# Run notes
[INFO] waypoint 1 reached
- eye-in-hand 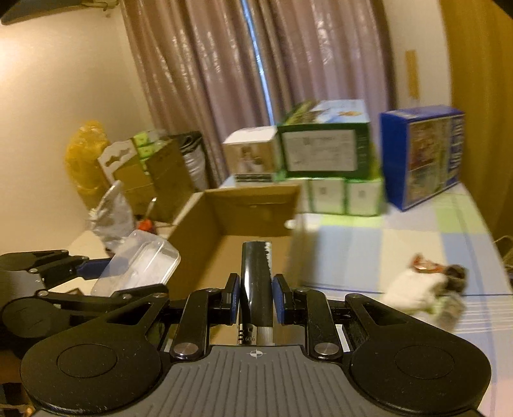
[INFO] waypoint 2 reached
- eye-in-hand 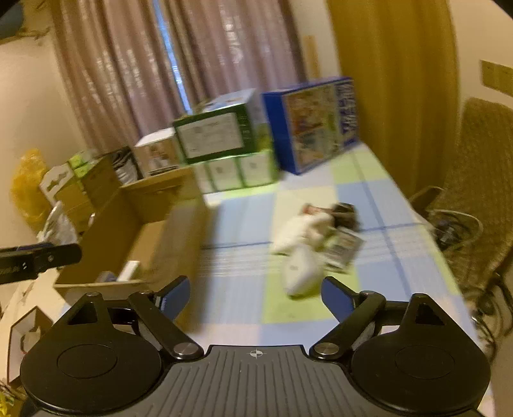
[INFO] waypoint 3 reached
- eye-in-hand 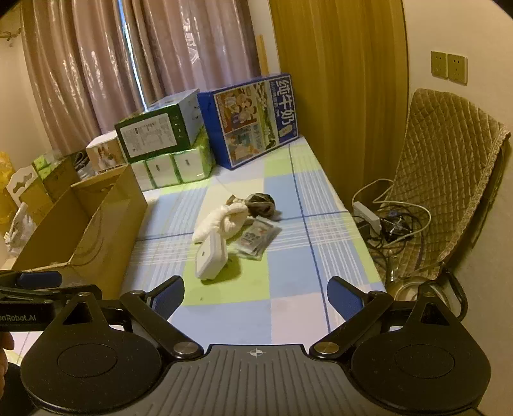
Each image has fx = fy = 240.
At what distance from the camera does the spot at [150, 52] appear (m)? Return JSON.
{"result_m": 1.164}
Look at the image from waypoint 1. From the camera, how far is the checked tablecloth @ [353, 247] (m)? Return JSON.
{"result_m": 0.464}
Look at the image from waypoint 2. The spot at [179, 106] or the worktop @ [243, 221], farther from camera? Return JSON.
{"result": "spot at [179, 106]"}
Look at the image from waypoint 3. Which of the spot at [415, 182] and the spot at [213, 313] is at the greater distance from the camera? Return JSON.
{"result": "spot at [415, 182]"}
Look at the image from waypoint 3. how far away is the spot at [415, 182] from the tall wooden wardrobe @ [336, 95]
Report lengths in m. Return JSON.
{"result_m": 0.411}
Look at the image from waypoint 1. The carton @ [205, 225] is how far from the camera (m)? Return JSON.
{"result_m": 0.517}
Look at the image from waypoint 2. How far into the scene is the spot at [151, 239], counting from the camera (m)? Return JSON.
{"result_m": 0.554}
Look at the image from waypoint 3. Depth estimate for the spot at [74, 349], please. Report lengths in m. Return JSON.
{"result_m": 0.044}
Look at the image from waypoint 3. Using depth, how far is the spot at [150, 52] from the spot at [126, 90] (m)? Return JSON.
{"result_m": 0.321}
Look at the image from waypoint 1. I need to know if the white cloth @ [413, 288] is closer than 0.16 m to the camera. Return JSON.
{"result": false}
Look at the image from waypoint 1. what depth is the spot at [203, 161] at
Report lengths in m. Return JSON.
{"result_m": 1.680}
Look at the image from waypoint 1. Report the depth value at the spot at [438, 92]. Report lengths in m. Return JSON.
{"result_m": 0.525}
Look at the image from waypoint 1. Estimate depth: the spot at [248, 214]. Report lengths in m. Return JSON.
{"result_m": 0.522}
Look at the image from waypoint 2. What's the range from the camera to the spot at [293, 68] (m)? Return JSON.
{"result_m": 1.271}
